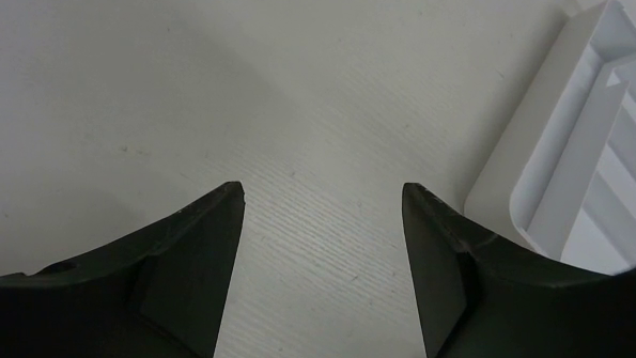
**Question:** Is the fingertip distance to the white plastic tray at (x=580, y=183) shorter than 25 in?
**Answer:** Yes

